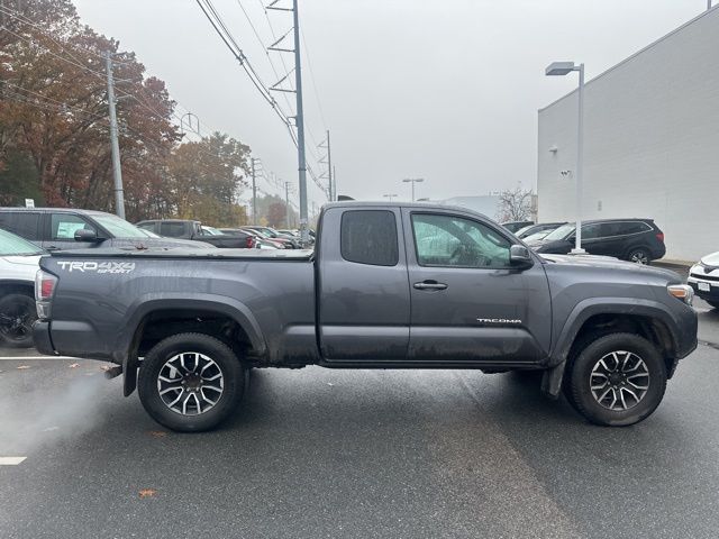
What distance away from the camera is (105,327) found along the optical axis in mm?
3770

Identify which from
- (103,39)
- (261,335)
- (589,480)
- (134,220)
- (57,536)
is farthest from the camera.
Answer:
(134,220)

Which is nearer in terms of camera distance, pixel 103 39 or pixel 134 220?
pixel 103 39

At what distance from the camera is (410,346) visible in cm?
386

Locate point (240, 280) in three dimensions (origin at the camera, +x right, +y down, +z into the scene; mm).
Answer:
(-948, 85, 3773)

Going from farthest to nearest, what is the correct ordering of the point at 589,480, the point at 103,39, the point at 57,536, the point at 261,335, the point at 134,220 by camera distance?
the point at 134,220, the point at 103,39, the point at 261,335, the point at 589,480, the point at 57,536

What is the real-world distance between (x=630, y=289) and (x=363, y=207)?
232 centimetres

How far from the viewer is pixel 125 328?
3.75 meters

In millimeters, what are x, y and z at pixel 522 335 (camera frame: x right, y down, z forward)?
(1338, 538, 3861)

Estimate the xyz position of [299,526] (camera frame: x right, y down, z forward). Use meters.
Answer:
(-0.34, 1.47, 2.71)

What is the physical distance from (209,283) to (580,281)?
3.01 m

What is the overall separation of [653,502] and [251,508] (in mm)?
2468

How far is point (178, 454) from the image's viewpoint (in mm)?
3547

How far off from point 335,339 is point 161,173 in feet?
140

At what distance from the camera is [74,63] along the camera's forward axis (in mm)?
25531

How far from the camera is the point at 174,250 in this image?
434cm

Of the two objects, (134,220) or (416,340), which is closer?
(416,340)

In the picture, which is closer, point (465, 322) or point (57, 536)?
point (57, 536)

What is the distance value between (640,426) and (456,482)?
6.35 ft

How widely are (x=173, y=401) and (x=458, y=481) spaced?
2339mm

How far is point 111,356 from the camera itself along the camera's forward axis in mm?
3816

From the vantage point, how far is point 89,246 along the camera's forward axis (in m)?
8.07

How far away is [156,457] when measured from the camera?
138 inches
